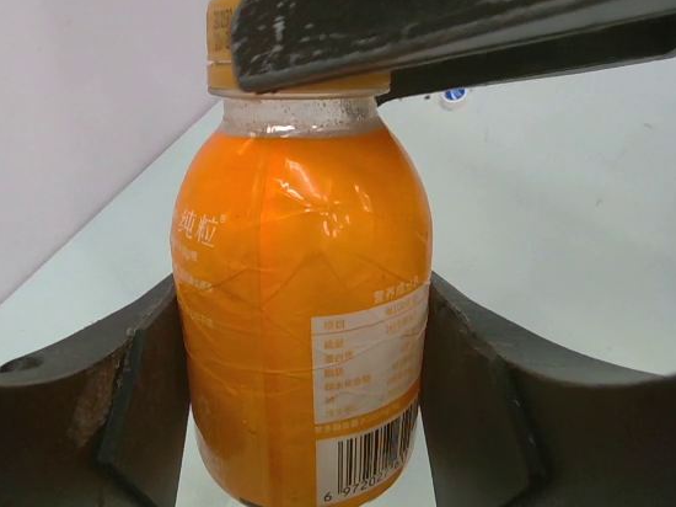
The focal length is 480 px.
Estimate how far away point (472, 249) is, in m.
0.48
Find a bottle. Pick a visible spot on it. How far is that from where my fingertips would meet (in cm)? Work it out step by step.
Where the fingertips would meet: at (308, 272), depth ≈ 14.9 cm
Bottle: at (302, 230), depth ≈ 9.0 cm
Ahead = object depth − fingertip depth = 9.0 − 14.9 = -5.9 cm
Right of the fingertips ≈ 0.0 cm
Down from the fingertips ≈ -1.5 cm
Distance = √(ahead² + right² + down²) = √((-5.9)² + 0.0² + (-1.5)²) = 6.1 cm
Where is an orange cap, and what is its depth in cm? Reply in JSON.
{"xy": [220, 79], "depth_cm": 9.8}
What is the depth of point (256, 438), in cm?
10.4
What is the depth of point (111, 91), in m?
0.65
